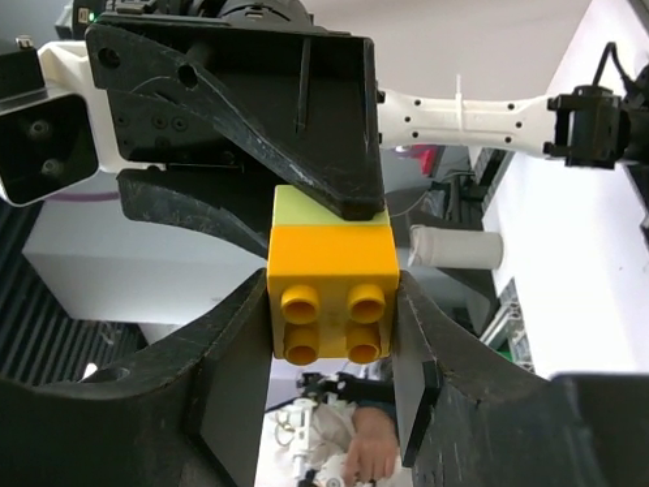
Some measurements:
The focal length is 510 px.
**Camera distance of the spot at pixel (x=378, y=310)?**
roughly 125 mm

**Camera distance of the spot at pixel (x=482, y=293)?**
roughly 2077 mm

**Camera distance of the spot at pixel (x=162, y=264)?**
roughly 3016 mm

